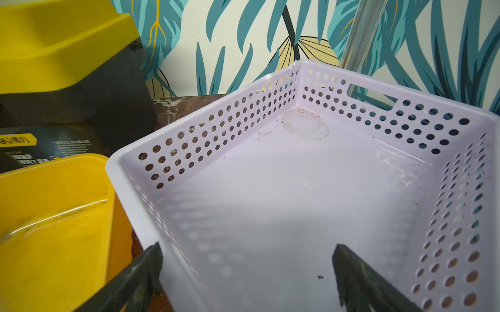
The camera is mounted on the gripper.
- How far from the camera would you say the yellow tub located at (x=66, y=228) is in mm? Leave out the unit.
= 197
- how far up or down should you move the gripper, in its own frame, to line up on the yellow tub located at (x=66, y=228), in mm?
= 70 down
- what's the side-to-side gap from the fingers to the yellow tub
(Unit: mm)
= 203 left
